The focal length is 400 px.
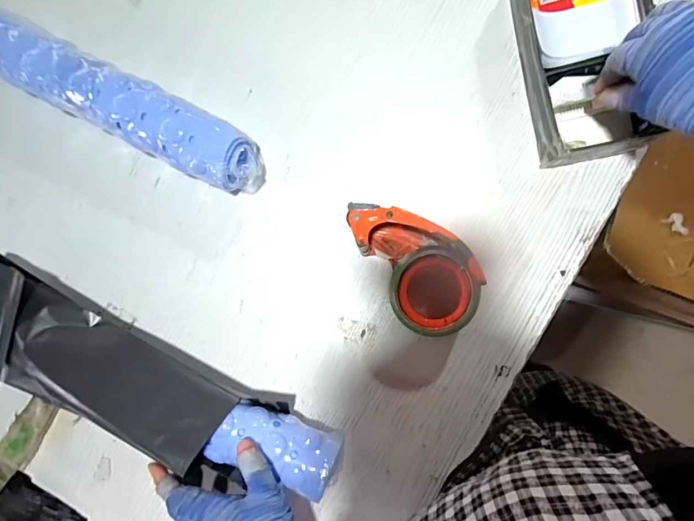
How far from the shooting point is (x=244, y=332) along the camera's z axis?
475mm

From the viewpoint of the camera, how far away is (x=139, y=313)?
0.50m

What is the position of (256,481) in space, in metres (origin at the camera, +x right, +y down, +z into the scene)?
(-0.085, 0.208, 0.368)

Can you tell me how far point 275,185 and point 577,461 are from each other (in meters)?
0.40

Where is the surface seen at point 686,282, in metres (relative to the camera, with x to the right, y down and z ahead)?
(0.796, 0.053, 0.916)

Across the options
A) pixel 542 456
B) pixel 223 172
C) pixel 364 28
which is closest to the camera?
pixel 542 456

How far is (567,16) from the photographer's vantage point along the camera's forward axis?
16.21 inches

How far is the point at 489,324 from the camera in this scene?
432 mm

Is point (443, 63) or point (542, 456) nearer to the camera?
point (542, 456)

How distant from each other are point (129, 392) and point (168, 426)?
5.3 centimetres

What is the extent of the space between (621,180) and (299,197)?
13.75 inches

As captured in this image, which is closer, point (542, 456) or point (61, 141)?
point (542, 456)

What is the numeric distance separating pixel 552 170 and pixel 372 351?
27.9cm

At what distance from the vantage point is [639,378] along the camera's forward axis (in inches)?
45.03

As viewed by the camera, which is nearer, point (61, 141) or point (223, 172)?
point (223, 172)

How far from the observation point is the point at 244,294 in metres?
0.48

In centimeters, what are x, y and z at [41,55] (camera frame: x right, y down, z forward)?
(-32.5, -21.7, 45.8)

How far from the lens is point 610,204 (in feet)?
1.39

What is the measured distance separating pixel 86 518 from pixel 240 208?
0.42 metres

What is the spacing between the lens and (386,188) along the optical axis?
1.530ft

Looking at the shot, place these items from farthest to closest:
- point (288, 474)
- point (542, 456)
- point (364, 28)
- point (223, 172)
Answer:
1. point (364, 28)
2. point (223, 172)
3. point (288, 474)
4. point (542, 456)

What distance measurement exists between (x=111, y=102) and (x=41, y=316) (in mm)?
247

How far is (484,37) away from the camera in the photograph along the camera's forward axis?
45.7cm
